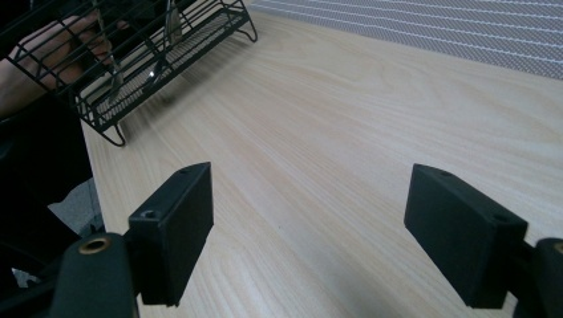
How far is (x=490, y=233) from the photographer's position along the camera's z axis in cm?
6.4

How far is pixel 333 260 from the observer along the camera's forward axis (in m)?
0.15

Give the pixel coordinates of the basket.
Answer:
[146, 60]

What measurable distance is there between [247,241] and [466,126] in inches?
5.77

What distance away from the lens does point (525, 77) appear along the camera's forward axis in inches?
6.64

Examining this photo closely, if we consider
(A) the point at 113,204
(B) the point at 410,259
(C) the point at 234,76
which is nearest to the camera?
(B) the point at 410,259

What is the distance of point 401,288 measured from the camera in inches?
5.15

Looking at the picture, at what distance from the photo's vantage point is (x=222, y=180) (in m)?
0.22

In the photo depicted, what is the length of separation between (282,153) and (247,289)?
9.6cm

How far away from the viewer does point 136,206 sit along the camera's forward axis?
24.5 cm

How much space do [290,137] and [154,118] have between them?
7.40 inches

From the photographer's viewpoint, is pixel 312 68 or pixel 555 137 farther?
pixel 312 68

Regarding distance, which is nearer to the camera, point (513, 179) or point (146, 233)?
point (146, 233)

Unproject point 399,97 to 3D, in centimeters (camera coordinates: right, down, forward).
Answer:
(8.2, -4.3, 19.9)

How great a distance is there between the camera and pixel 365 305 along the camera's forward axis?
0.13 m

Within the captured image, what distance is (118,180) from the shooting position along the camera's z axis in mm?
280

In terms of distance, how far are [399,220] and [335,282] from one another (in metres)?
0.05

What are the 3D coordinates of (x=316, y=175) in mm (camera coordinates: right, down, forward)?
(24, 10, 188)
